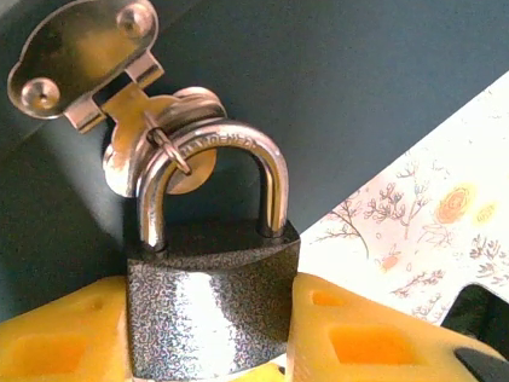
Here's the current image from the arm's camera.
Is the padlock's width under 2 cm?
[A] No [B] Yes
A
How long is the padlock at its longest point?
[A] 10.0 cm [B] 14.4 cm [C] 4.8 cm [D] 6.9 cm
C
Give me the depth of the padlock.
[A] 11.9 cm [B] 8.3 cm [C] 4.0 cm [D] 5.8 cm
B
